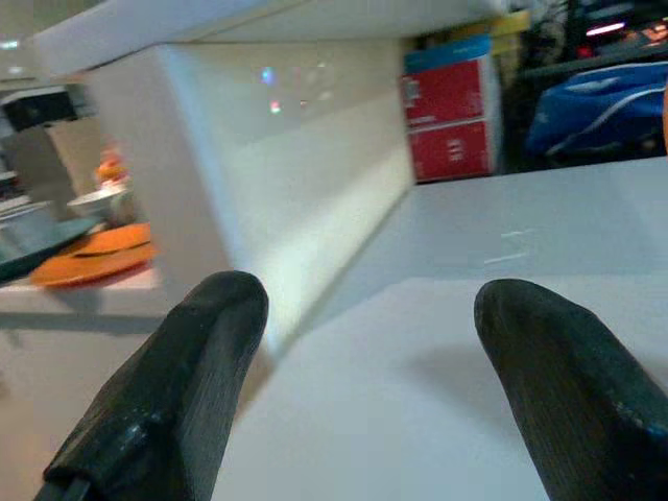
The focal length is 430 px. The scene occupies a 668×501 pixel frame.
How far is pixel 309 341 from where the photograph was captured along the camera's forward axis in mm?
406

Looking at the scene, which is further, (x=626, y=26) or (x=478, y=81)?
(x=626, y=26)

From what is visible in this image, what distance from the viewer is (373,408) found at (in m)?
0.309

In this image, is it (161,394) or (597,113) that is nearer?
(161,394)

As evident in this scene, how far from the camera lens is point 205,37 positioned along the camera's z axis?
0.305 meters

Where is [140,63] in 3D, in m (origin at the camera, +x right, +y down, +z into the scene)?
(-0.142, -0.134, 0.302)

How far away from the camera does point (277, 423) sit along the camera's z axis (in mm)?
317

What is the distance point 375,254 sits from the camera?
0.559 meters

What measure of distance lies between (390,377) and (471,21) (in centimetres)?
72.2

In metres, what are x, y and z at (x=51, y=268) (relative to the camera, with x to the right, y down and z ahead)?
(-0.383, 0.025, 0.563)

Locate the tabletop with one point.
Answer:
(438, 312)

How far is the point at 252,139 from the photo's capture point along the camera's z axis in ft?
1.230

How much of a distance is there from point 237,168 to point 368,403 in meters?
0.216

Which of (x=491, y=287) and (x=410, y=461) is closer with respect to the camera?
(x=491, y=287)

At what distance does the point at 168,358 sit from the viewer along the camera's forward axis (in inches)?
2.53

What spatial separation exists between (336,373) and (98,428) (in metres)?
0.311

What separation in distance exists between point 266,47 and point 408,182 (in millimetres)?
475

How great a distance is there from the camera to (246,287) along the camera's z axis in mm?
94
